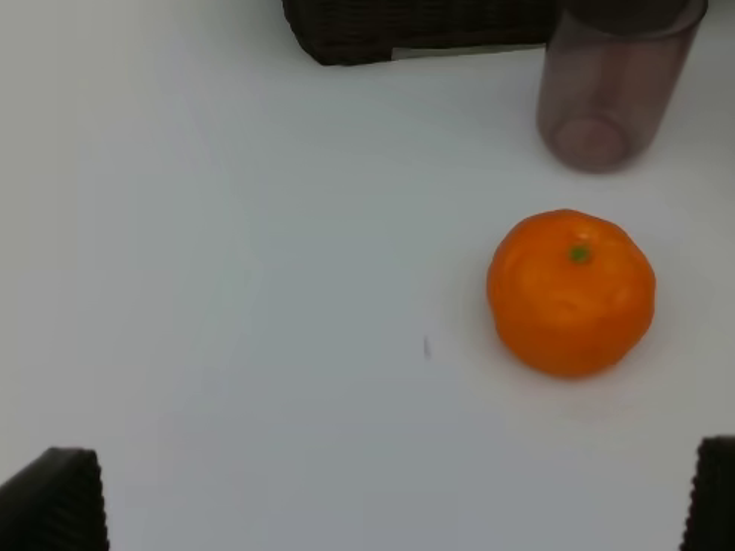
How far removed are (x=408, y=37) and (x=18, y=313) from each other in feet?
0.876

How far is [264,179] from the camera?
1.630 ft

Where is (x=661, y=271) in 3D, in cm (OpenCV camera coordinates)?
(14.8, -0.2, 46.1)

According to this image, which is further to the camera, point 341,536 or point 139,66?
point 139,66

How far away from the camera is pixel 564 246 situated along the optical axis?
40.5cm

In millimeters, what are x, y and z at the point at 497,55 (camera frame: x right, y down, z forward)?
(79, -134, 549)

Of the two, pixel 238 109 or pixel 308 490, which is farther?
pixel 238 109

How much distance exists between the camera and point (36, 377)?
0.431 m

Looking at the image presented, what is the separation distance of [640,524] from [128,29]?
40.9cm

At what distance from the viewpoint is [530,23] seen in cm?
53.6

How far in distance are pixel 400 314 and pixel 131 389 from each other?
0.436 feet

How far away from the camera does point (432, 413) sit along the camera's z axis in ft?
1.373

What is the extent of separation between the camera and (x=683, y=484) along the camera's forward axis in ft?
1.306

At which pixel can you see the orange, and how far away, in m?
[572, 292], 0.393 m

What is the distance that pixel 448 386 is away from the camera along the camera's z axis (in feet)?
1.397

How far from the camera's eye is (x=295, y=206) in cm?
48.6

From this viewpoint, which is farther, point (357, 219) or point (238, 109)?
point (238, 109)

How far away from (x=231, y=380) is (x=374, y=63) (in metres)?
0.225
